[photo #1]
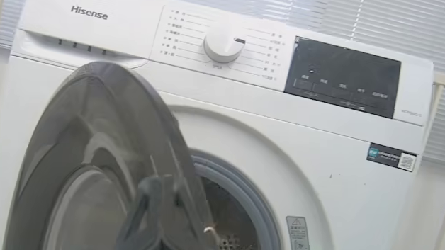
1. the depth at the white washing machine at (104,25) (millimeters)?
463 millimeters
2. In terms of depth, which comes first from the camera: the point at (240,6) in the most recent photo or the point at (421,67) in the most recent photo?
The point at (421,67) in the most recent photo
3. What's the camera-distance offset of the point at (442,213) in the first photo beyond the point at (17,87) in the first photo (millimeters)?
895 millimeters
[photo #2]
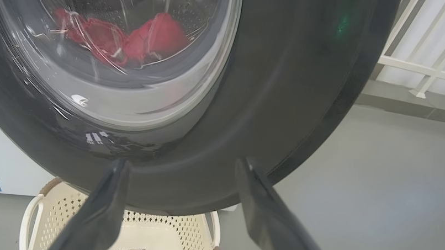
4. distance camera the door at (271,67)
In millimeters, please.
206 millimeters
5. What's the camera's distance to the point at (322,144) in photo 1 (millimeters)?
491 millimeters
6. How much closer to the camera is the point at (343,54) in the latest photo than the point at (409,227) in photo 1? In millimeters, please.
1181 millimeters
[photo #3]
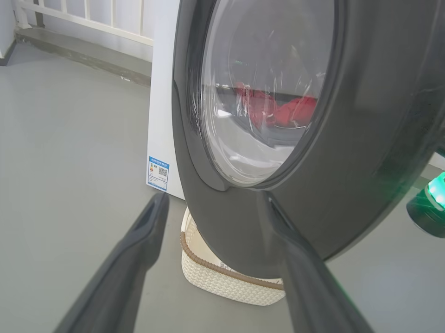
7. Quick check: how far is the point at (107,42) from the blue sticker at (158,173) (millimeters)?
996 millimeters
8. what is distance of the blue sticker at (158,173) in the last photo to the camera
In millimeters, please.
656 millimeters
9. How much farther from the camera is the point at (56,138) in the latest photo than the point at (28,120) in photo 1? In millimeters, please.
305 millimeters
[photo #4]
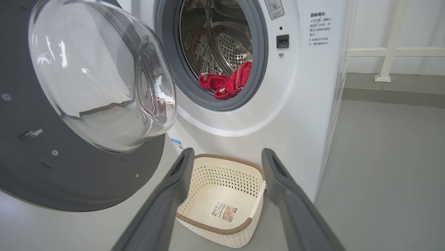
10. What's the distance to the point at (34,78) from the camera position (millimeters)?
184 millimeters
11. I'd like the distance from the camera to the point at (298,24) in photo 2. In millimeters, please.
186 millimeters
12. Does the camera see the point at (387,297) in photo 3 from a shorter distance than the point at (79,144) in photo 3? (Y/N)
Y
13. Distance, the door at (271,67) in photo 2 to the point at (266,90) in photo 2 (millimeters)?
17 millimeters
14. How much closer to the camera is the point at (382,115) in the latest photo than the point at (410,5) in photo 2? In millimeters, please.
494 millimeters
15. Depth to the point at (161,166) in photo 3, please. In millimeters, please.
638 millimeters
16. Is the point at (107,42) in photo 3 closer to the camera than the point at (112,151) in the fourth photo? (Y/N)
N
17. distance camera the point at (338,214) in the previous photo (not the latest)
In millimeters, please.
123 millimeters
